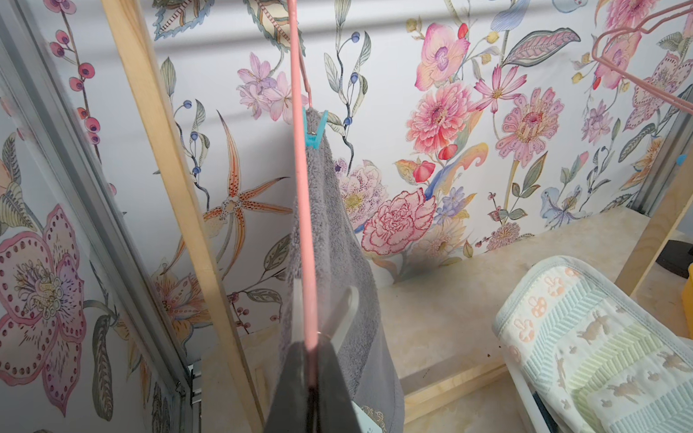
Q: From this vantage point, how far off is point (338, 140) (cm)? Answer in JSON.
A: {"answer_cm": 44.5}
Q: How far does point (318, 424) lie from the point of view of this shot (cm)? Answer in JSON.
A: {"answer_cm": 7.5}
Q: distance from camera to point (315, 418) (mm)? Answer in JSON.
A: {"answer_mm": 75}
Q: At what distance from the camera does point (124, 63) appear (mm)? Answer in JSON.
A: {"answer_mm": 115}
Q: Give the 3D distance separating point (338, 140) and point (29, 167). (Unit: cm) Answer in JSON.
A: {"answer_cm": 35.5}
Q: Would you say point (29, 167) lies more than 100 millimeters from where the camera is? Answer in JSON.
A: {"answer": true}
